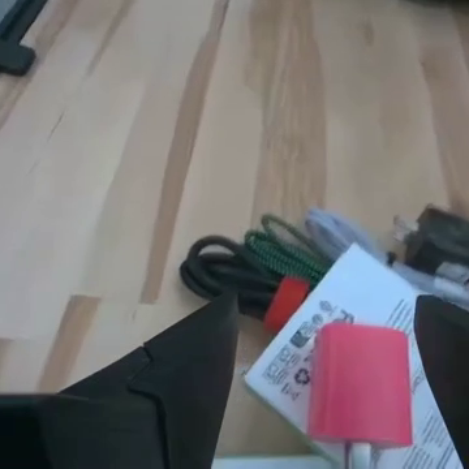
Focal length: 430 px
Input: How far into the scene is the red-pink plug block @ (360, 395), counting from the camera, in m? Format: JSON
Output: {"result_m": 0.139}
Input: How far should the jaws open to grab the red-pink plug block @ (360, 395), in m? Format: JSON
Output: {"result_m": 0.034}
